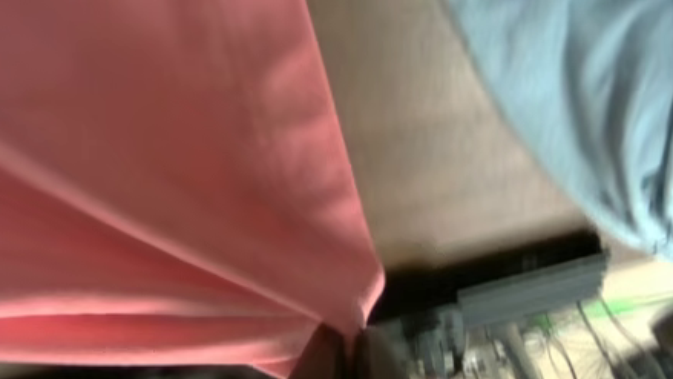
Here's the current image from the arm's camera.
Between the surface at <330, 69> and the surface at <423, 195>, the one closer to the camera is the surface at <330, 69>.
From the viewpoint of this photo, the surface at <621, 197> is 0.257 meters away.
Judging by eye, the surface at <511, 28> is 0.190 meters from the camera.
The direct distance between the surface at <414, 137> and the surface at <511, 28> works out to 0.068 meters.
Between the surface at <414, 137> and the surface at <652, 75>, the one lying at greater depth is the surface at <414, 137>.
Straight-line distance, the surface at <423, 195> to the surface at <414, 117>: 0.056 meters.
From the viewpoint of this photo, the surface at <414, 117> is 0.228 meters away.
